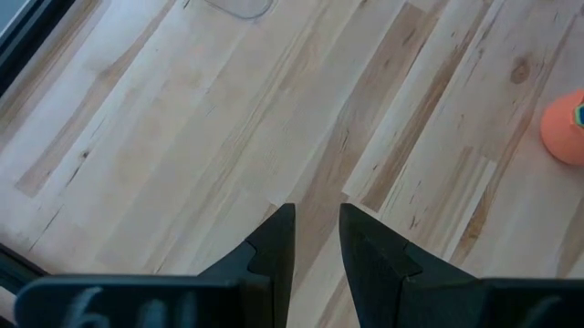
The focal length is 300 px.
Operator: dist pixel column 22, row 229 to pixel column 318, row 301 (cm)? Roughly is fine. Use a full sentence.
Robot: The Euclidean distance from pixel column 22, row 229 to pixel column 318, row 301 measures 31 cm.
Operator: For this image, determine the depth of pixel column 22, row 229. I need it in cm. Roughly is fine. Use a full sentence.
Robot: Pixel column 22, row 229 appears at a camera distance of 29 cm.
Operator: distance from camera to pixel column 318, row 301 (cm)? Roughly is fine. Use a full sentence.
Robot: Along the camera's viewing axis, pixel column 318, row 301 is 29 cm out.
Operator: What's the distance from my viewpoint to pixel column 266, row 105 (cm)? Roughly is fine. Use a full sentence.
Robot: The estimated depth of pixel column 266, row 105 from the camera is 32 cm.
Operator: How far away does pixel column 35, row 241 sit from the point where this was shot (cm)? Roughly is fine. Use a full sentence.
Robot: Pixel column 35, row 241 is at a depth of 29 cm.
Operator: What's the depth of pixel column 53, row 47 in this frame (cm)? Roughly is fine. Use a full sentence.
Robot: The estimated depth of pixel column 53, row 47 from the camera is 32 cm.
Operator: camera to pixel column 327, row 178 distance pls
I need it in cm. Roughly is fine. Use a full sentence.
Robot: From where the picture was taken, pixel column 327, row 178 is about 31 cm away.
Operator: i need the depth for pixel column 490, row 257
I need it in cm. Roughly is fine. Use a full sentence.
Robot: The depth of pixel column 490, row 257 is 30 cm.
